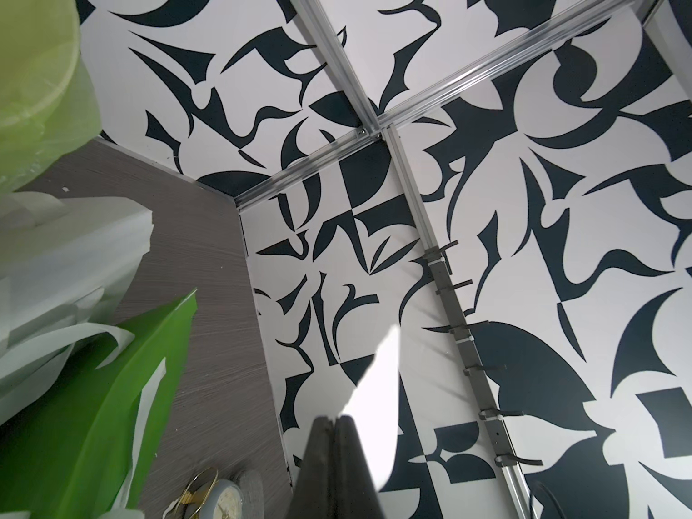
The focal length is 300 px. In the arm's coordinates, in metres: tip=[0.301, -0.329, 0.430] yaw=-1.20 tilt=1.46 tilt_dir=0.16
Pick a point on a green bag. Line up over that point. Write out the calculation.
Green bag: at (60, 464)
Going straight down, the gripper lands at: (14, 514)
Error right in the picture ≈ 0.012 m
Error up in the picture ≈ 0.025 m
Picture right, in the arm's axes = (cos(yaw), sin(yaw)) = (cos(-1.20), sin(-1.20)) = (0.362, -0.932)
Picture up, in the arm's axes = (-sin(yaw), cos(yaw)) = (0.932, 0.362)
Move = error right · picture right + error up · picture up = 0.012 · (0.362, -0.932) + 0.025 · (0.932, 0.362) = (0.028, -0.002) m
Goal = tip + move = (0.301, -0.329) + (0.028, -0.002) = (0.329, -0.331) m
Length of the move = √(0.028² + (-0.002)²) = 0.028 m
Already lined up (within 0.02 m)? 0.028 ≥ 0.02, so no
